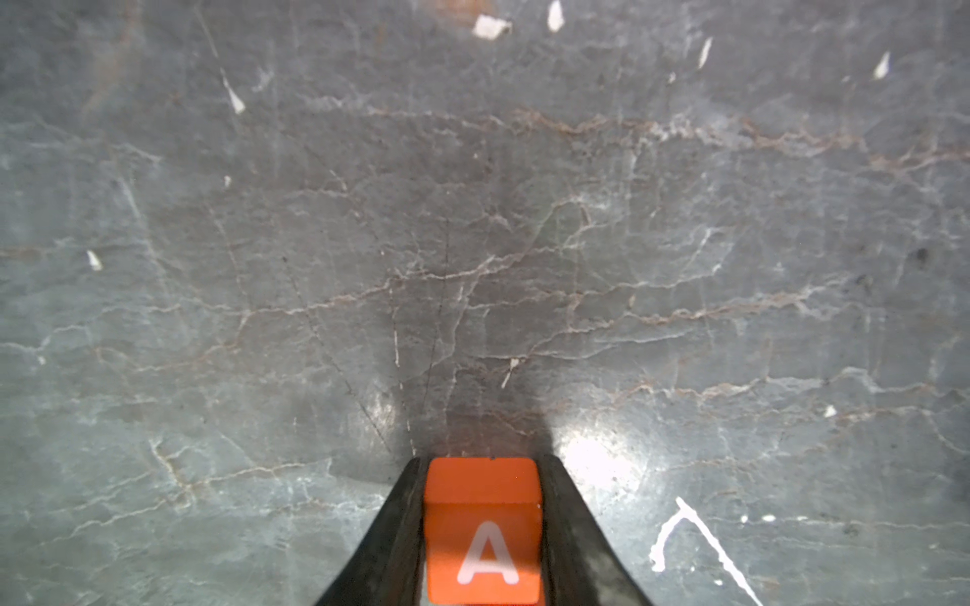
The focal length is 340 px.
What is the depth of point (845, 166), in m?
0.079
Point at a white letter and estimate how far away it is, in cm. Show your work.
Location: (490, 533)
Edge pixels: (488, 521), (488, 572)
Size in the image = 572 - 521 = 51 px
Real size ≈ 1.2 cm
Distance = focal length · real size / size in the image = 340 · 1.2 / 51 = 8.0 cm
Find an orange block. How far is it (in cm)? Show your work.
Location: (483, 495)
Edge pixels: (424, 531), (541, 531)
Size in the image = 541 - 424 = 117 px
Real size ≈ 2.7 cm
Distance = focal length · real size / size in the image = 340 · 2.7 / 117 = 7.8 cm
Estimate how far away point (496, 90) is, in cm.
7.6
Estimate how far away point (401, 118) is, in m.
0.077
